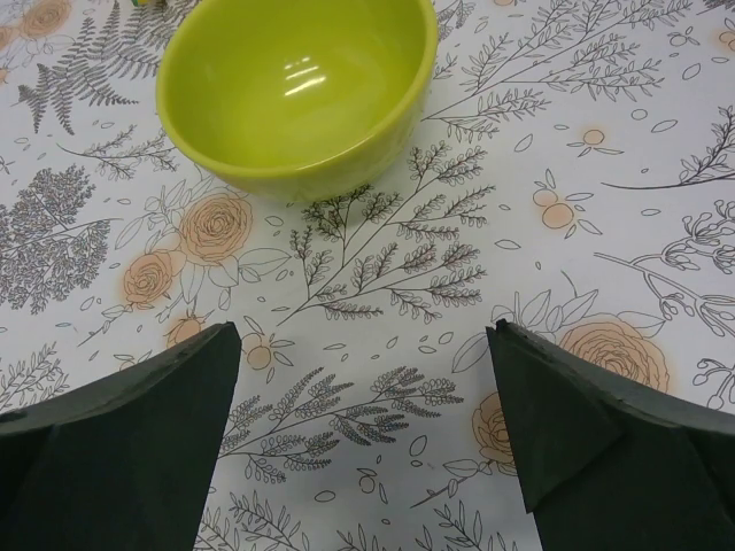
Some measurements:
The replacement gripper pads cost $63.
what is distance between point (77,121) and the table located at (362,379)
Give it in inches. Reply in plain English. Approximately 9.3 inches.
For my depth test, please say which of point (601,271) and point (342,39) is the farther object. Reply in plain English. Point (342,39) sits farther back.
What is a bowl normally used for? A bowl is normally used for holding or serving food.
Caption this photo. A robot gripper reaches toward a lime-green bowl on a white surface patterned with flowers and leaves.
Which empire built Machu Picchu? The Inca Empire
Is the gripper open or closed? It's open.
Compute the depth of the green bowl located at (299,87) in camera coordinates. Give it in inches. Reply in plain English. The camera is 8.1 inches from the green bowl located at (299,87).
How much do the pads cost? The replacement gripper pads cost $63.
